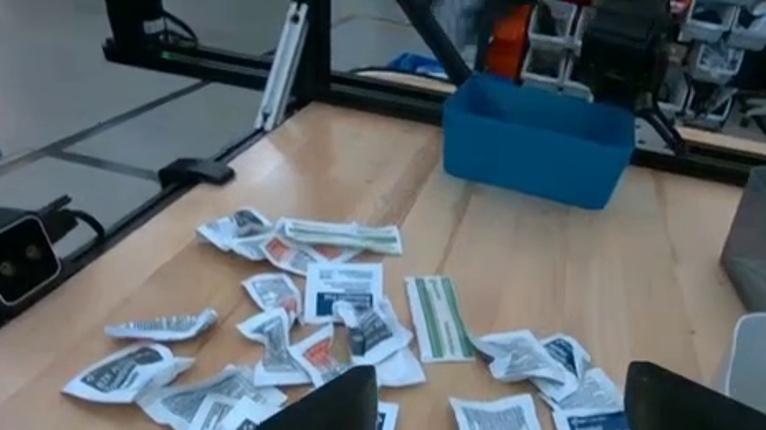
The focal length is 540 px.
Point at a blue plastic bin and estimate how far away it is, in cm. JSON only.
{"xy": [538, 143], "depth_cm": 49.5}
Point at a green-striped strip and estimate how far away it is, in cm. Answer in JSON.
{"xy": [421, 283], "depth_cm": 38.8}
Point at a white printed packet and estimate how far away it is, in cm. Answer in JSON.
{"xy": [177, 328], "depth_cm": 31.6}
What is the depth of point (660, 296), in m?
0.418
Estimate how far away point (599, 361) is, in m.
0.351
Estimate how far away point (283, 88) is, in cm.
58.7
